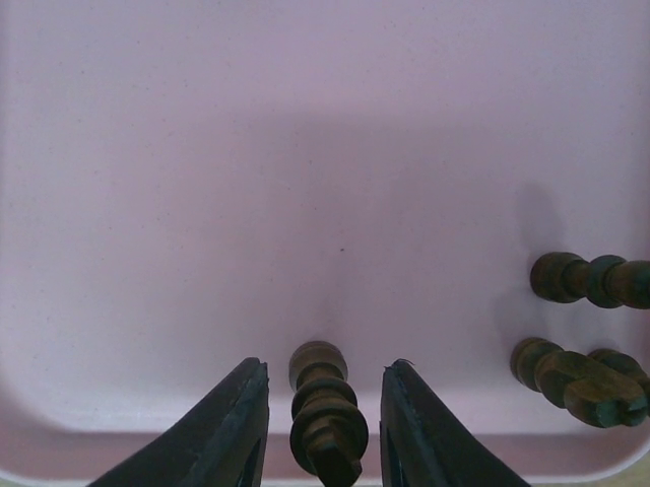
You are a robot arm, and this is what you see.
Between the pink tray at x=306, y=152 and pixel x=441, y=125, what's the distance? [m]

roughly 0.045m

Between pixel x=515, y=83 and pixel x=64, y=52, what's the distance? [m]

roughly 0.143m

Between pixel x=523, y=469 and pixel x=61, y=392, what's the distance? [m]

roughly 0.145m

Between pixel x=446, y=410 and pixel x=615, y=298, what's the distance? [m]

roughly 0.065m

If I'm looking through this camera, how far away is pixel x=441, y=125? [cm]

Pixel x=441, y=125 sits about 12.9cm away.

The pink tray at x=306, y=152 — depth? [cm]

The depth is 12.6cm.

